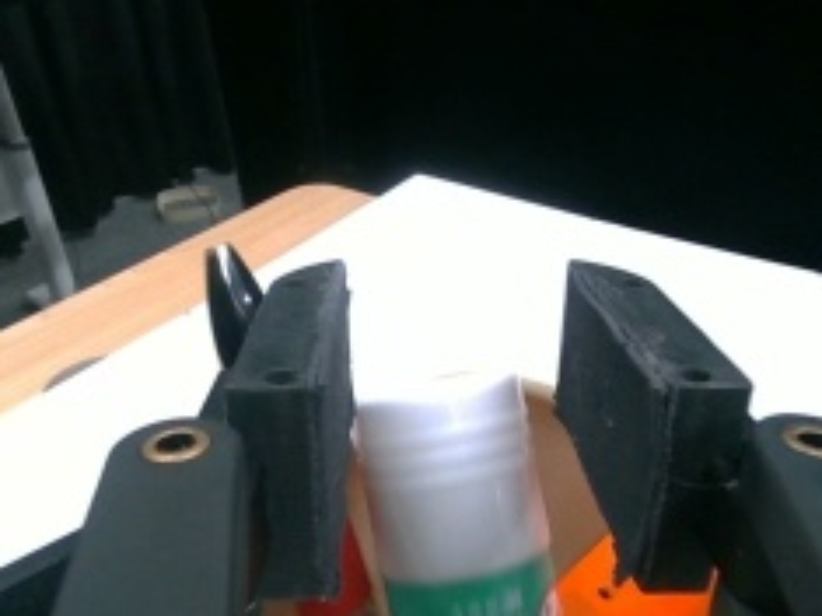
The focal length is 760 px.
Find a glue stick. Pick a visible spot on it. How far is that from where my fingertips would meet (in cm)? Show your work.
Where the fingertips would meet: at (450, 346), depth ≈ 10.8 cm
Glue stick: at (459, 526), depth ≈ 9.4 cm
Ahead = object depth - fingertip depth = 9.4 - 10.8 = -1.4 cm
Right of the fingertips ≈ 0.1 cm
Down from the fingertips ≈ 2.3 cm
Distance = √(ahead² + right² + down²) = √((-1.4)² + 0.1² + 2.3²) = 2.7 cm
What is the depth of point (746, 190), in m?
0.855
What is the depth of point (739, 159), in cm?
84.6
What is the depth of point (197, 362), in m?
0.338
